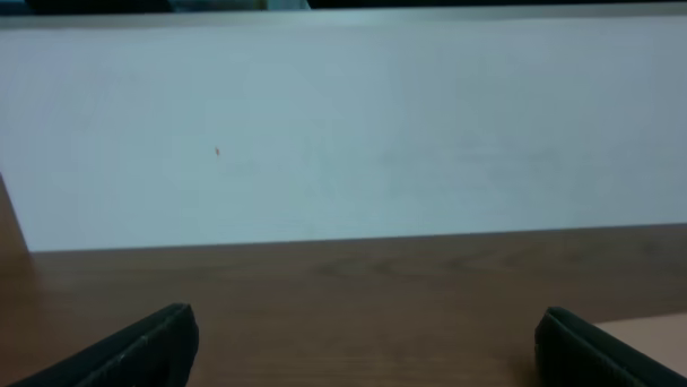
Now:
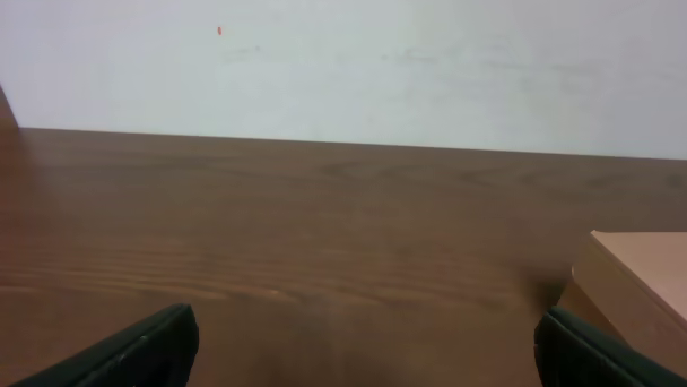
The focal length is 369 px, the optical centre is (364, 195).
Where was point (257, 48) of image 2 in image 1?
[250, 162]
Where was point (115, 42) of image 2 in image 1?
[123, 168]
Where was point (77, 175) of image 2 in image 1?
[83, 297]
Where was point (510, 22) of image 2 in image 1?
[473, 122]
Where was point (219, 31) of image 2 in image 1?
[217, 151]
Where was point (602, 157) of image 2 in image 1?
[579, 230]
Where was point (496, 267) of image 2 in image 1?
[487, 359]
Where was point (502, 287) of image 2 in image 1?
[494, 381]
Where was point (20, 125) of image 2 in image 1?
[30, 249]
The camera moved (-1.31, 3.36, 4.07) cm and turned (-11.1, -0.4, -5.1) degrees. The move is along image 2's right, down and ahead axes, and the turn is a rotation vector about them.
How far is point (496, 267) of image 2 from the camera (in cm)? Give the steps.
In image 1: (487, 359)
Lens distortion: small
Without the rotation = (487, 359) rotated by (11.1, 0.4, 5.1) degrees = (471, 289)
Disparity in x = 471 - 496 = -25 px
Pixels from centre = 471 - 364 = 107 px
Depth = (focal length · move right - pixels from centre · move ahead) / disparity = (369 · (-1.31) - 107 · 4.07) / (-25) = (-483.39 - 435.49) / (-25) = -918.88 / (-25) = 36.8 cm
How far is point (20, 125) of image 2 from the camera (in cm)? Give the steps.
In image 1: (30, 249)
Lens distortion: small
Without the rotation = (30, 249) rotated by (11.1, 0.4, 5.1) degrees = (35, 148)
Disparity in y = 148 - 125 = 23 px
Pixels from centre = 148 - 195 = -47 px
Depth = (focal length · move down - pixels from centre · move ahead) / disparity = (369 · 3.36 - (-47) · 4.07) / 23 = (1239.84 - (-191.29)) / 23 = 1431.13 / 23 = 62.2 cm
